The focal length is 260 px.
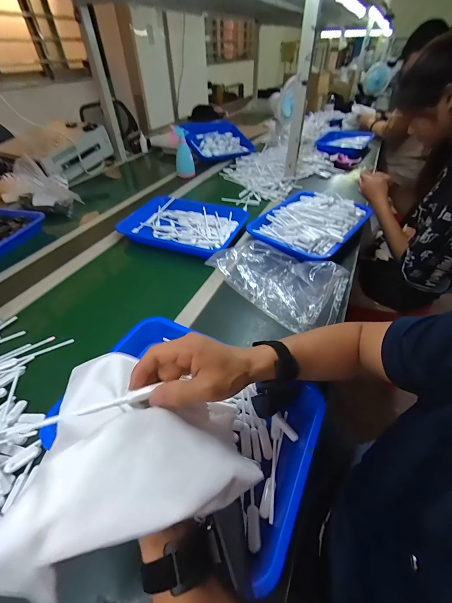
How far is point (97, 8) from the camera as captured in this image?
1694 millimetres

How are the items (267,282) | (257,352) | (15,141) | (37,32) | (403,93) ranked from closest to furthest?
(257,352) → (267,282) → (403,93) → (15,141) → (37,32)

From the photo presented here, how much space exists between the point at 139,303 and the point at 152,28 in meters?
2.438

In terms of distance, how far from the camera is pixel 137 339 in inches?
19.93

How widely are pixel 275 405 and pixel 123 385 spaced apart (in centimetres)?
20.7

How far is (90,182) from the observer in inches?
48.14

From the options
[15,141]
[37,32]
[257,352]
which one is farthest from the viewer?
[37,32]

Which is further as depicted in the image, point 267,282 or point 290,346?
point 267,282

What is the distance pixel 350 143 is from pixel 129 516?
200.0cm

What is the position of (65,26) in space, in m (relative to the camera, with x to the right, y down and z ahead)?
(-1.090, -1.864, 1.775)

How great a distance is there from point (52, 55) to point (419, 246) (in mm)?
2628

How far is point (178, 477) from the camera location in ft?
0.723

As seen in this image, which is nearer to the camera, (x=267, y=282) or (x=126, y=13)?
(x=267, y=282)

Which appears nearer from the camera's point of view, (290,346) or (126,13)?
(290,346)

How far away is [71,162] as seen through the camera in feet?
3.689

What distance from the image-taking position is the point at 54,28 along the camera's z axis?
177.8cm

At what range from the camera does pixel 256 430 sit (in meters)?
0.398

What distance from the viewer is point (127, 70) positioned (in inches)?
81.46

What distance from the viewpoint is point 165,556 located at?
0.763ft

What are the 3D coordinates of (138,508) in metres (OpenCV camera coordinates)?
(-0.063, 0.148, 0.188)

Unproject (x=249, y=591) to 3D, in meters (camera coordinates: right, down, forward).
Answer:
(0.023, 0.284, 0.257)

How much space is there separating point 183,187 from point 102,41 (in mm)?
1656

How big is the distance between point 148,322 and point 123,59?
2492 mm
